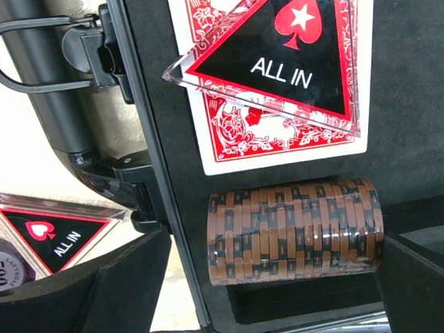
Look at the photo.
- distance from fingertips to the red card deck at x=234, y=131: 5 centimeters
